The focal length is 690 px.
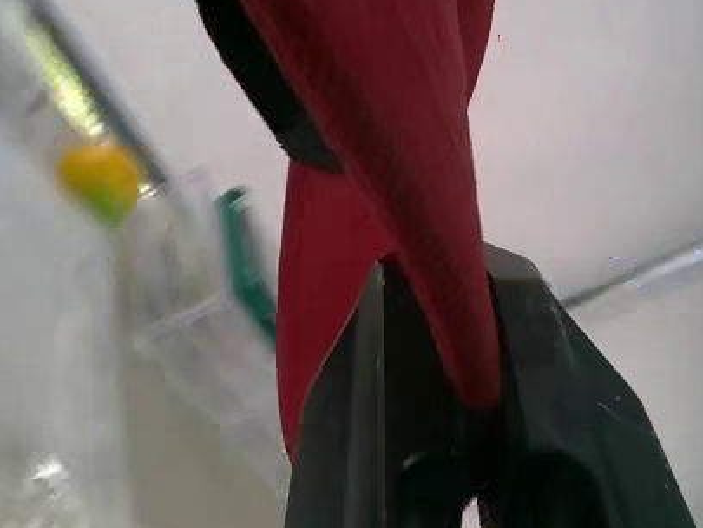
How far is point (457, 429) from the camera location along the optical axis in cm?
6.1

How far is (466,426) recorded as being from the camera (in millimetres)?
62

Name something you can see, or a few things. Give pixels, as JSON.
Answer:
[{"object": "red fabric", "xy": [407, 110]}]

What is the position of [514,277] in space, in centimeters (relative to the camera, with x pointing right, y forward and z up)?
(1.8, 7.4, -0.1)

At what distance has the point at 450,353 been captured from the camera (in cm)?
6.4

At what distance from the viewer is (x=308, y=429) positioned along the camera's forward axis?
63 millimetres

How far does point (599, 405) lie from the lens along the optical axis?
0.203 ft

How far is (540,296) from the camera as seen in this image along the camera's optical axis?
7.2 cm

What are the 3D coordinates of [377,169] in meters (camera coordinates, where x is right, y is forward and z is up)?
(0.002, 0.060, 0.008)

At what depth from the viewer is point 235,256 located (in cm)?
58.7

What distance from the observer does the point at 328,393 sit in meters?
0.064
